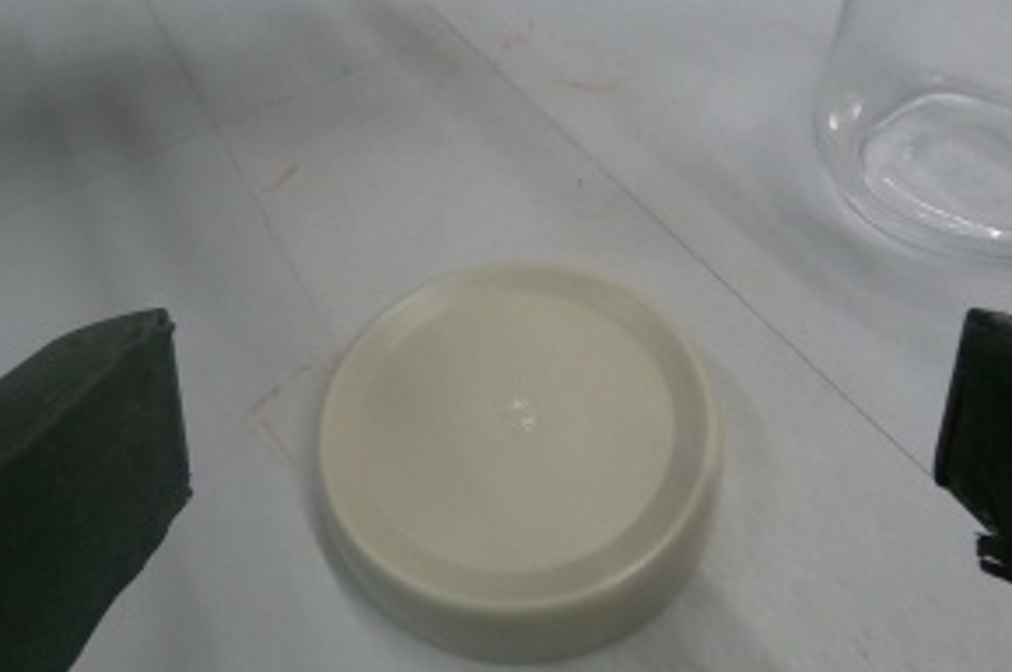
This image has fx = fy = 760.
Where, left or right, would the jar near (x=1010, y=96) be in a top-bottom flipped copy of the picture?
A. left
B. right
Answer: B
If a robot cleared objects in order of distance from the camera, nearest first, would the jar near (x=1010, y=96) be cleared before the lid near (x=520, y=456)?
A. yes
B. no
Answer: B
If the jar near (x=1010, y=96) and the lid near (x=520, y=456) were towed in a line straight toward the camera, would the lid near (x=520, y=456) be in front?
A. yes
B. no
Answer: A
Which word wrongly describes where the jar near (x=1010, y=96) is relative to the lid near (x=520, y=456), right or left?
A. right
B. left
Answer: B
